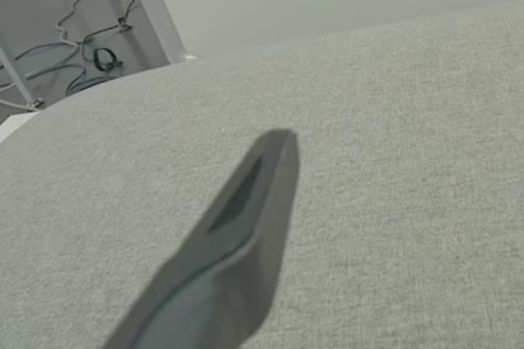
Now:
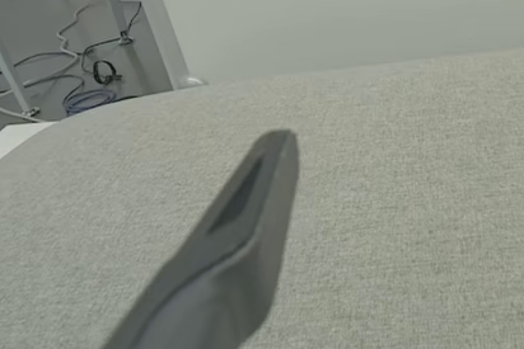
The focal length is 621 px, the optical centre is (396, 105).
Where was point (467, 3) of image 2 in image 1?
out of view
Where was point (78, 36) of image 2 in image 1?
[76, 25]
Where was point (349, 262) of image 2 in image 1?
[344, 213]
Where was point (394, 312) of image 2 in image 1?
[390, 257]
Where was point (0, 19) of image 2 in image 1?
out of view
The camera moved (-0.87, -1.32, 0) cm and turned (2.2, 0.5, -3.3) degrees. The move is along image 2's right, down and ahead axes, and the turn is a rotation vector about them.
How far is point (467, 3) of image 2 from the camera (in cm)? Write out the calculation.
Match in image 1: out of view, so can't triangulate
Depth ≈ 72.8 cm
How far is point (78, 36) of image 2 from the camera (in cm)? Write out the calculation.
Match in image 1: (76, 25)
Lens distortion: small
Without the rotation = (76, 25) rotated by (-2.2, -0.5, 3.3) degrees = (75, 30)
Parallax in y = 30 - 36 = -6 px, too small to triangulate
Depth ≈ 182.9 cm
